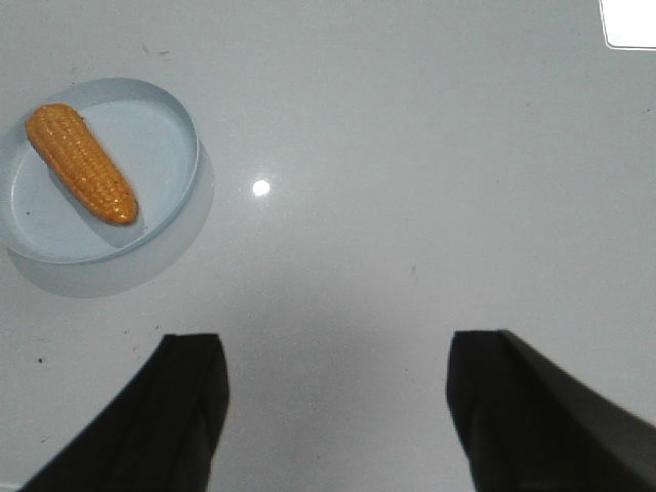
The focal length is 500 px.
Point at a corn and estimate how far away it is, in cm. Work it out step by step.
Pixel: (59, 135)
Edge pixels: (64, 182), (102, 151)
Size in the image = √((102 - 64)² + (182 - 151)²) = 49 px
Real size ≈ 3.9 cm
Distance from the camera = focal length × real size / size in the image = 500 × 3.9 / 49 = 39.8 cm
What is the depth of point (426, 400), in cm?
35.1
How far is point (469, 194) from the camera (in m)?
0.41
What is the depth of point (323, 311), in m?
0.38
